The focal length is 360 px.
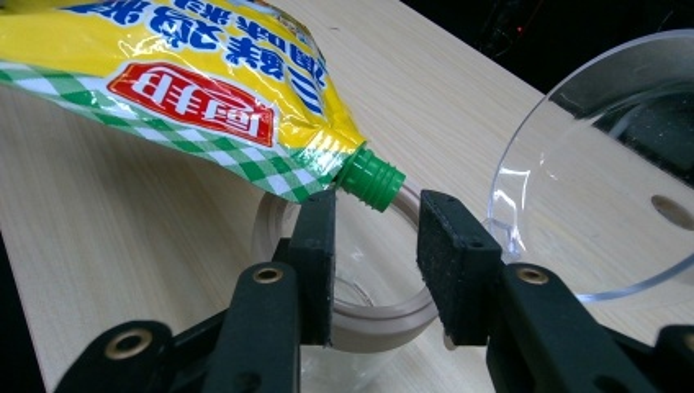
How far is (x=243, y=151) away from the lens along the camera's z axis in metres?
0.13

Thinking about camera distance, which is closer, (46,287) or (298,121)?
(298,121)

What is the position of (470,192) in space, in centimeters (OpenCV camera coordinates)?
(11.2, -0.3, 32.1)

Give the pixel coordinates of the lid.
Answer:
(598, 164)

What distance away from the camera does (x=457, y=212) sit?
92 mm

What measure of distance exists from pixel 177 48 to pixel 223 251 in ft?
0.40

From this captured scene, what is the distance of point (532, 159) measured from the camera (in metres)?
0.14

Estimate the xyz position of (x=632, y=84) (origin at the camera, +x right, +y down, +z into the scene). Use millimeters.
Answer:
(93, -36, 114)

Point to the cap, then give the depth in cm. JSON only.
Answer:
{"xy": [372, 177], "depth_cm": 13.7}

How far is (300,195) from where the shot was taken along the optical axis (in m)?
0.13

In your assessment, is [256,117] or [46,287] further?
[46,287]

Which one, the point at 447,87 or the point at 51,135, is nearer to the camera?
the point at 51,135

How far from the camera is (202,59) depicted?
0.14 meters

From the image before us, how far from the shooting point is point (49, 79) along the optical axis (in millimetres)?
106

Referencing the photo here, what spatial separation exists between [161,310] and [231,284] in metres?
0.04

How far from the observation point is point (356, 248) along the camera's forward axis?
248 mm

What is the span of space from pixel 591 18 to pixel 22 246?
6.330ft

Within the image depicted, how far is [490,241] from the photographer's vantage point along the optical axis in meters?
0.08

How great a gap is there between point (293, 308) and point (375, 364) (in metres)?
0.16
